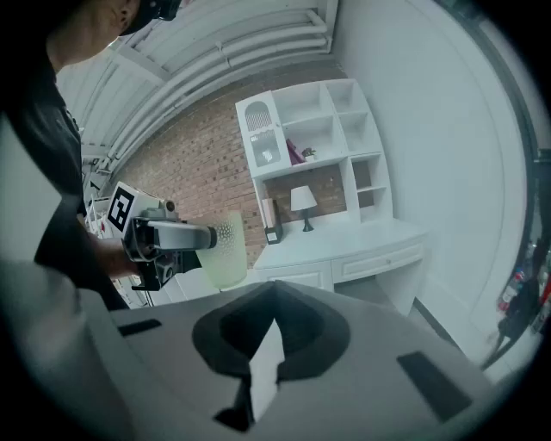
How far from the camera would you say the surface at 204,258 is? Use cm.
That's 15.6 centimeters.
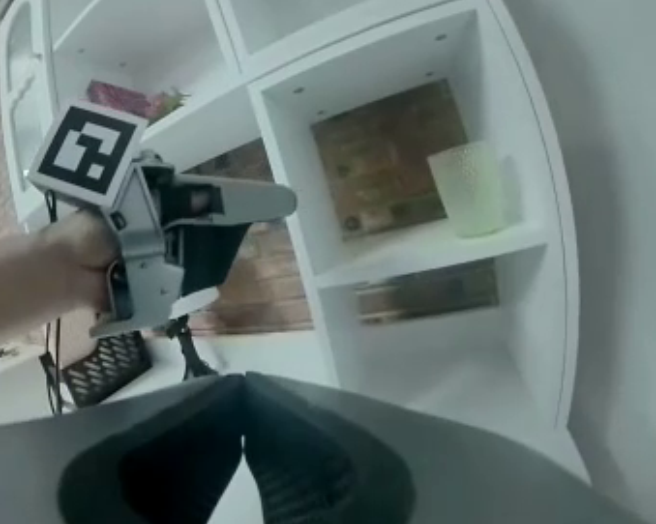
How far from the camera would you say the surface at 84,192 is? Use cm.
That's 13.1 centimeters.
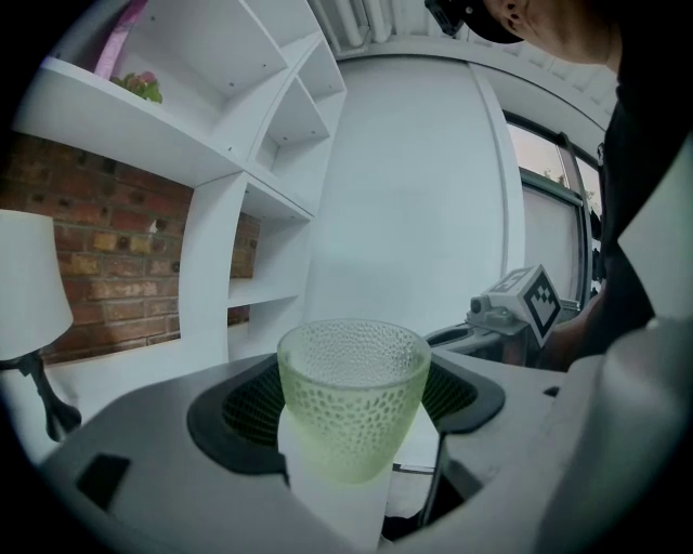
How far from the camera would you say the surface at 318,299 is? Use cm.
That's 66.5 centimeters.
